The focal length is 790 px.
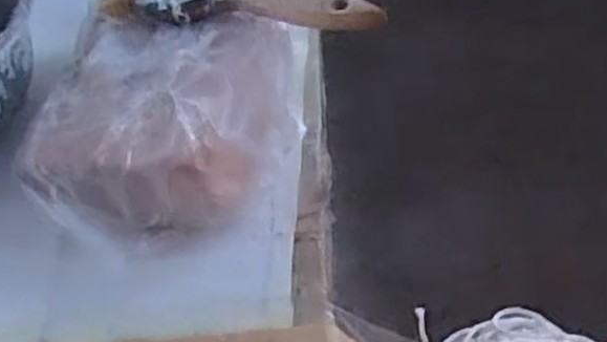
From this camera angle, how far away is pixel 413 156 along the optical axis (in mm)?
1523

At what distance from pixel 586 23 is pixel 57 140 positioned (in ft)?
4.072

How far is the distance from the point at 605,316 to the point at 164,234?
1.238 m

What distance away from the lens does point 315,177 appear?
0.457 m

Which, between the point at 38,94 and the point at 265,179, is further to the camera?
the point at 38,94

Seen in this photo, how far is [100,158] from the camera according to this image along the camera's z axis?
0.408m

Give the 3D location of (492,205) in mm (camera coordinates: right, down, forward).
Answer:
(368, 67, 1530)

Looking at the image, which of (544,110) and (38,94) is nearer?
(38,94)

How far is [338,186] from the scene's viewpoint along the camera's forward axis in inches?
58.11

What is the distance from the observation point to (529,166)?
153.5cm

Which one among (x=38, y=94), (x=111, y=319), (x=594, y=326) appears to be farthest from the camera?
(x=594, y=326)

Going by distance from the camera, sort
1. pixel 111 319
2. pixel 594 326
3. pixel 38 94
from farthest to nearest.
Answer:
pixel 594 326, pixel 38 94, pixel 111 319

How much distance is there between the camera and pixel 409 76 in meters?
1.497

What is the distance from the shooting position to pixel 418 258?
4.861 feet

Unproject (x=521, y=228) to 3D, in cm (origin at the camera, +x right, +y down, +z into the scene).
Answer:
(42.7, 11.2, 153.3)

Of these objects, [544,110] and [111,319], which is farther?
[544,110]

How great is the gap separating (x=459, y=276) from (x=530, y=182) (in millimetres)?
244

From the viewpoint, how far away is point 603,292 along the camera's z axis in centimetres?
148.6

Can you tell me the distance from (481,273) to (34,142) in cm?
118.7

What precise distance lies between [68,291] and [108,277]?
0.86 inches

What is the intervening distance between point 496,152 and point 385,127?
0.753ft

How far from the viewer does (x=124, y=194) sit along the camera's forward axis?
418 mm

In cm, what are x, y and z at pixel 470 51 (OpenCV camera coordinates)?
(31.9, -22.8, 149.9)
